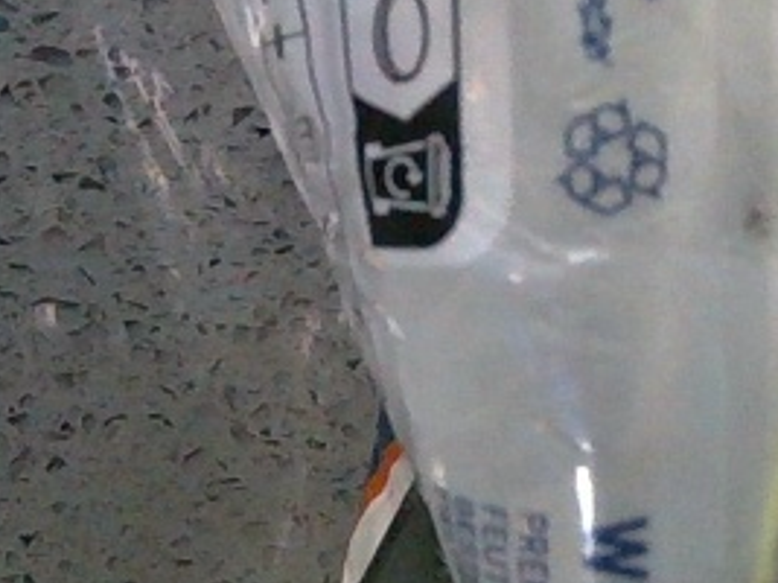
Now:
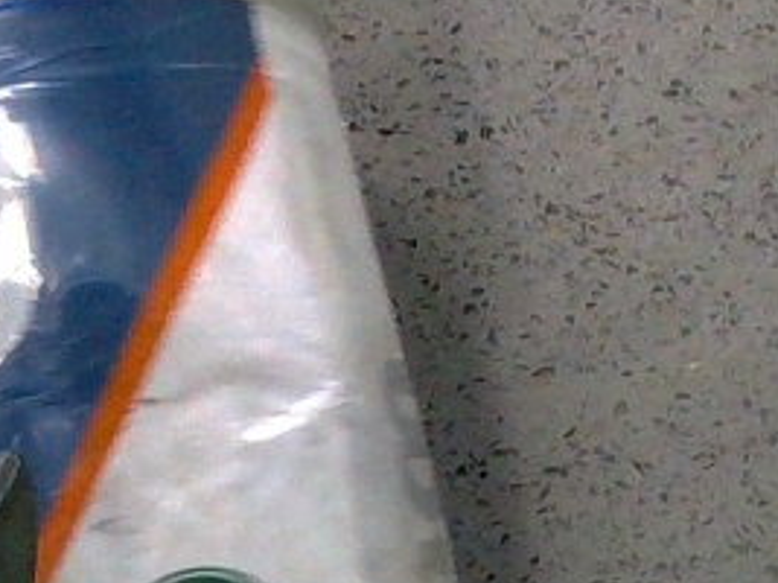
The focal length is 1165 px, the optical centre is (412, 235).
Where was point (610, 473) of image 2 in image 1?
hidden
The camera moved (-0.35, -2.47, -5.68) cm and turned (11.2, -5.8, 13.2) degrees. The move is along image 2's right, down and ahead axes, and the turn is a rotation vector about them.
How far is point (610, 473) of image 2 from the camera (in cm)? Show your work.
In image 1: hidden, so can't triangulate
Depth ≈ 21.8 cm
